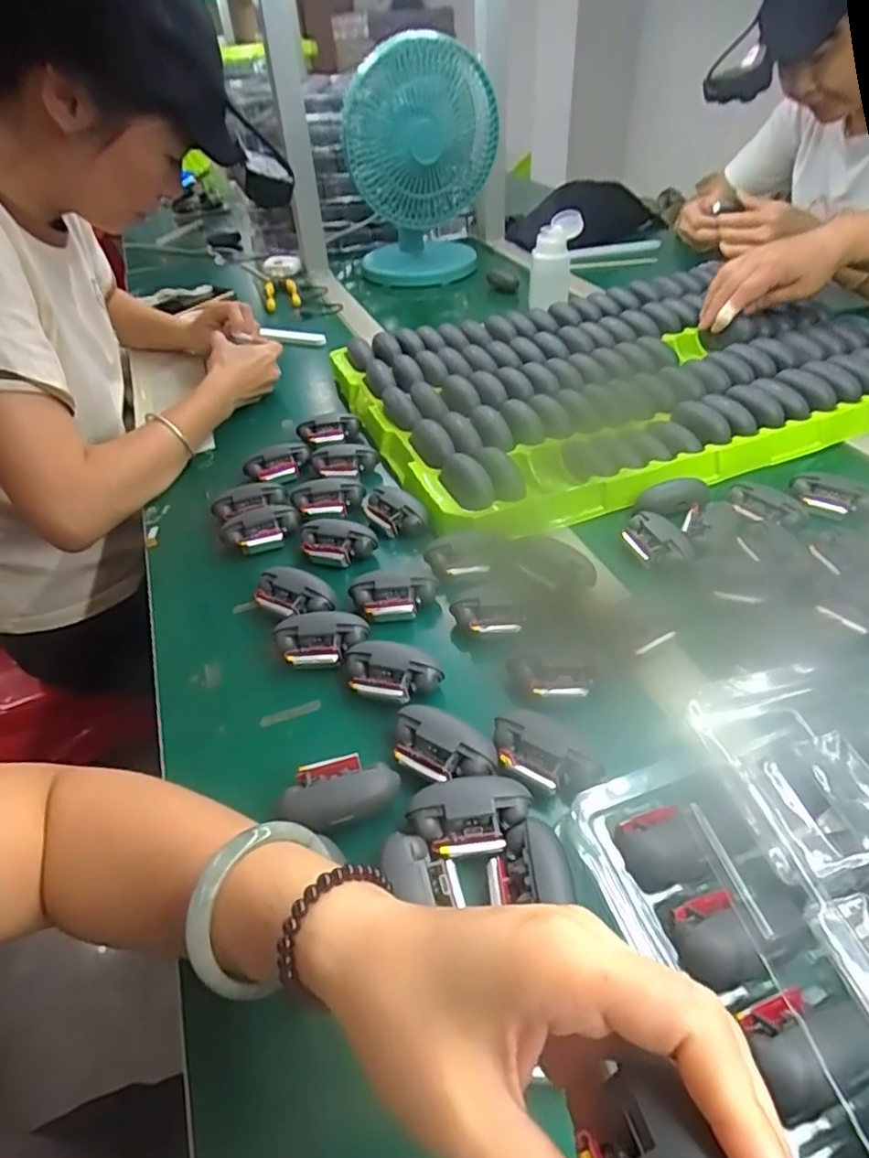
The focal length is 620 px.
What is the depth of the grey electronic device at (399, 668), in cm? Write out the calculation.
Edges: (344, 662), (442, 680)
True span: about 6.5 cm
Apparent span = sqrt((442 - 344)^2 + (680 - 662)^2) = 100 px
Depth = focal length * true span / apparent span = 620 * 6.5 / 100 = 40.3 cm
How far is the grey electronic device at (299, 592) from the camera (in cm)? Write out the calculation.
Edges: (254, 601), (331, 587)
True span: about 5.7 cm
Apparent span = sqrt((331 - 254)^2 + (601 - 587)^2) = 78 px
Depth = focal length * true span / apparent span = 620 * 5.7 / 78 = 45.3 cm
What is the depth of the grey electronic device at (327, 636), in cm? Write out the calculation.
Edges: (274, 640), (369, 633)
True span: about 6.5 cm
Apparent span = sqrt((369 - 274)^2 + (640 - 633)^2) = 95 px
Depth = focal length * true span / apparent span = 620 * 6.5 / 95 = 42.4 cm
